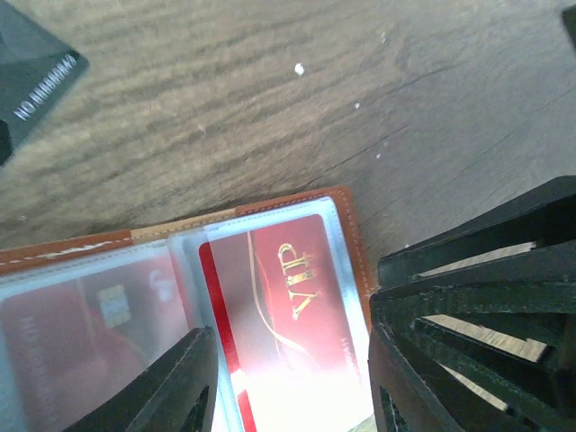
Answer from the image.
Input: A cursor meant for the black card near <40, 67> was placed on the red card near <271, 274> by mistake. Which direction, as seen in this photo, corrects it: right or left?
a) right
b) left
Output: b
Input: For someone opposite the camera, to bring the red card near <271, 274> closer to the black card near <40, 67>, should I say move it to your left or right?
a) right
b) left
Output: a
